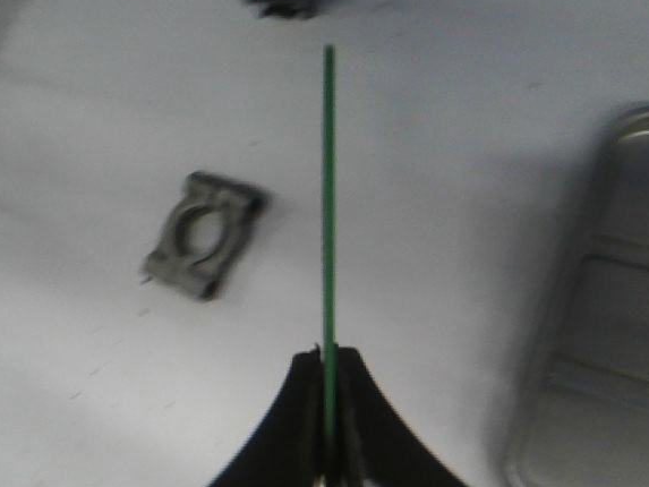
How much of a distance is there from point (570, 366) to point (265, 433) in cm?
14.4

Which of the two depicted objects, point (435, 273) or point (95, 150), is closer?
point (435, 273)

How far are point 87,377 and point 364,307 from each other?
141 millimetres

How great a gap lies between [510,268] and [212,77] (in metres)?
0.173

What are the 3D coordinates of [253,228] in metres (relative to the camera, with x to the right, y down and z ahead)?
(-0.033, -0.007, 0.254)

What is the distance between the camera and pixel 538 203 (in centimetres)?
21.0

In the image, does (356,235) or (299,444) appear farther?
(356,235)

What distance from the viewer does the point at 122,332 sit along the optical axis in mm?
267

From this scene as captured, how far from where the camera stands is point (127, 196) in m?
0.284

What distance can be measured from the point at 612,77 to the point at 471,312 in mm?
102

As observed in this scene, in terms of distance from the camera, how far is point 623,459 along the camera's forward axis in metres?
0.182

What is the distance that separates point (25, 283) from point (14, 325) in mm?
22

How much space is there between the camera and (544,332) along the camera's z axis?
0.648 feet

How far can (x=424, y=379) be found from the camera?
0.213 meters

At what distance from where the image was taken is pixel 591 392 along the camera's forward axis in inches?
7.42

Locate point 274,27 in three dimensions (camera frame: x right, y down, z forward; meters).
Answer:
(-0.024, -0.105, 0.272)

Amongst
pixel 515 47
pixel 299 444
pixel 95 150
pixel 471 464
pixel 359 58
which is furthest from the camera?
pixel 95 150

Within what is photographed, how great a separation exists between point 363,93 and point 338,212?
0.055m

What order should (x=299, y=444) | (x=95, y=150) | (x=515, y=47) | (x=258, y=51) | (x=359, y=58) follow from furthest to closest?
(x=95, y=150), (x=258, y=51), (x=359, y=58), (x=515, y=47), (x=299, y=444)

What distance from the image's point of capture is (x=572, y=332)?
19.4 cm

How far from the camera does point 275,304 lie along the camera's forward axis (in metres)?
0.243

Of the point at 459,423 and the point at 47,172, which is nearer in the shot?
the point at 459,423

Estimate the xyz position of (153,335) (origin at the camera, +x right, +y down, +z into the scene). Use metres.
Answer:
(-0.080, 0.043, 0.261)
